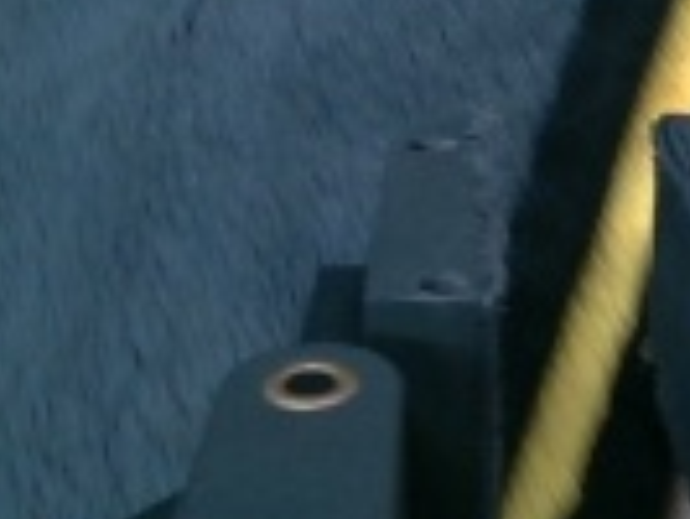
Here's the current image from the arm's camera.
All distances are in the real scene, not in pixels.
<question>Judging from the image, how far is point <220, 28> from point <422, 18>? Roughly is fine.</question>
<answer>32 mm</answer>
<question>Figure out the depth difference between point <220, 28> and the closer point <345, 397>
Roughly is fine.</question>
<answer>85 mm</answer>
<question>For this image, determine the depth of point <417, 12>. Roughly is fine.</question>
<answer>138 mm</answer>
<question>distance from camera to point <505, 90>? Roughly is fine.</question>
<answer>123 mm</answer>
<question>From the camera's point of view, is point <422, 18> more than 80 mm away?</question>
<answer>yes</answer>
